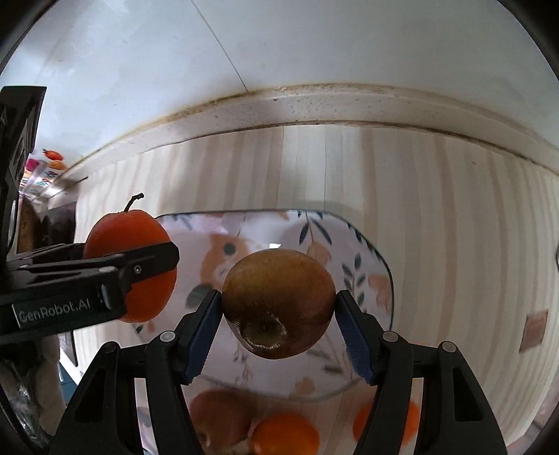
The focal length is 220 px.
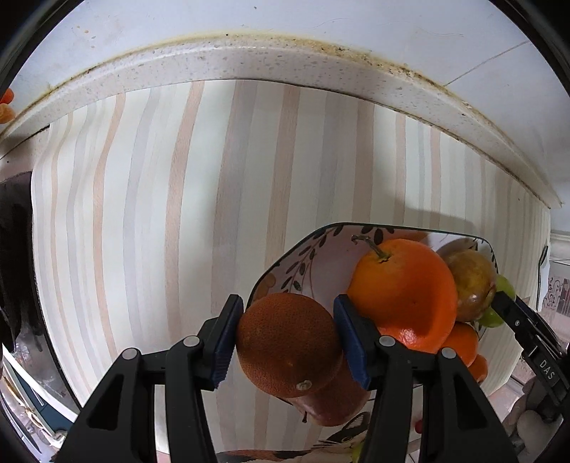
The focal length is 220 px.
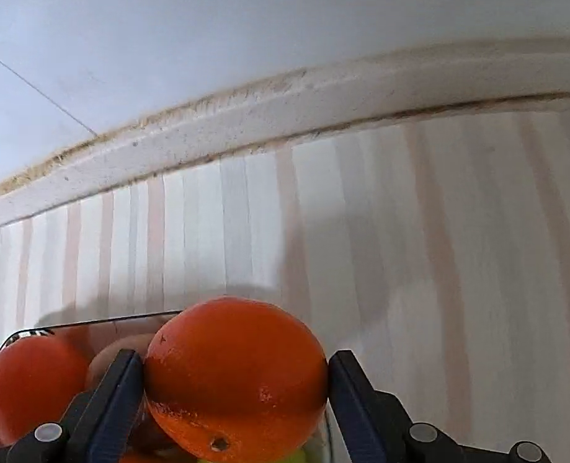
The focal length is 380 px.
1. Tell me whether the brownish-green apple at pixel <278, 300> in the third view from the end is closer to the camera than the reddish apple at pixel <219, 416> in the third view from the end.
Yes
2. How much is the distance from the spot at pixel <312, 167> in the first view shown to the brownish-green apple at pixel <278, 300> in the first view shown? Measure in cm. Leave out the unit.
15.1
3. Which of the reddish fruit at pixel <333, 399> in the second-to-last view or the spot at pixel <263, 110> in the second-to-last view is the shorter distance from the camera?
reddish fruit at pixel <333, 399> in the second-to-last view
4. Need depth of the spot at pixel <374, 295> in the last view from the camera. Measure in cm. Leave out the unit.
20.5
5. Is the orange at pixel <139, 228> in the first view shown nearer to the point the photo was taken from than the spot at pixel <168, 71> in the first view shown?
Yes
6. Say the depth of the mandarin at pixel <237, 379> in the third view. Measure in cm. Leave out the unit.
9.2
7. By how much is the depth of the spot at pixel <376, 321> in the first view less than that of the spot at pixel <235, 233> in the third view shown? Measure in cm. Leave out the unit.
15.8
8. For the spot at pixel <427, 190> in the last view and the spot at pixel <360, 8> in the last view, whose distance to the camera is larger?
spot at pixel <427, 190> in the last view
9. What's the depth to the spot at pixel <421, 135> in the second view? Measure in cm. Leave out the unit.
16.0
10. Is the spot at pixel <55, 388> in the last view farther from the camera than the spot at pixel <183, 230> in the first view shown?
No
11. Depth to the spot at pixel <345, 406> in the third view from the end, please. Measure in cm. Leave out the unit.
15.3
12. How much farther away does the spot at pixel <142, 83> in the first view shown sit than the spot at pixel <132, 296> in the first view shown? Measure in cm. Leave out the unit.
3.8
